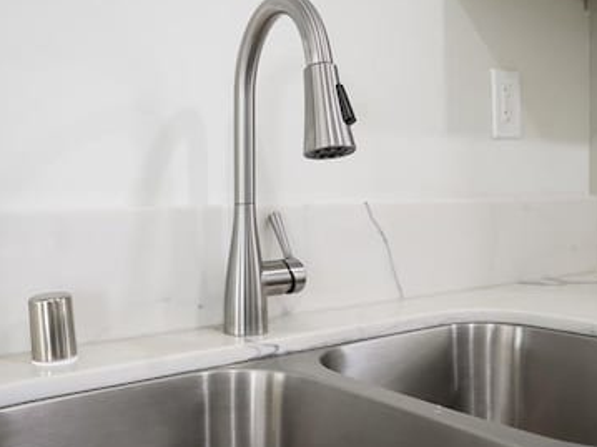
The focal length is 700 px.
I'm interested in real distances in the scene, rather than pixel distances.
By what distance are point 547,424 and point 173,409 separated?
0.51m

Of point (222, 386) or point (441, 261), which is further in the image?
point (441, 261)

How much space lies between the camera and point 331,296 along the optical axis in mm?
1011

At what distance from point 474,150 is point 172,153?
60 cm

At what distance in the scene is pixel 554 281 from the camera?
1.29 meters

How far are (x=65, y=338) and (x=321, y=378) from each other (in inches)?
10.2

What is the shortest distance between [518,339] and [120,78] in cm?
62

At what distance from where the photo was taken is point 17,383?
2.10 feet

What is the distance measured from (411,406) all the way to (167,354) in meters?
0.27

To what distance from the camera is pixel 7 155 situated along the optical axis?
0.76 metres

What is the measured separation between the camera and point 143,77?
848 millimetres

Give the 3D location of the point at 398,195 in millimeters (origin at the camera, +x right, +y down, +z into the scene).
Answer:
(160, -46, 1121)

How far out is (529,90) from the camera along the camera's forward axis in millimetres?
1340

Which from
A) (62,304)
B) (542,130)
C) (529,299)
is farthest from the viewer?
(542,130)

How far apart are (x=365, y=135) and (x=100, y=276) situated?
472 millimetres

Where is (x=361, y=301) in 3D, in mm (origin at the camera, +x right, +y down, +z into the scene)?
(94, 115, 1043)

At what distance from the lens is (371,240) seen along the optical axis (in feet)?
3.48

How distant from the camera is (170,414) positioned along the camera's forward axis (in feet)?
2.33

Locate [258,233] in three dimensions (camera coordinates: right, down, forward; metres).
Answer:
(-0.05, 0.01, 0.87)

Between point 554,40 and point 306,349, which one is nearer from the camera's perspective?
point 306,349

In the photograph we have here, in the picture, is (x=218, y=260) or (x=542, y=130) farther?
(x=542, y=130)

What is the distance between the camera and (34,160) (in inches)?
30.5

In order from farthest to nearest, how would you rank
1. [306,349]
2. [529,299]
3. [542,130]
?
[542,130], [529,299], [306,349]
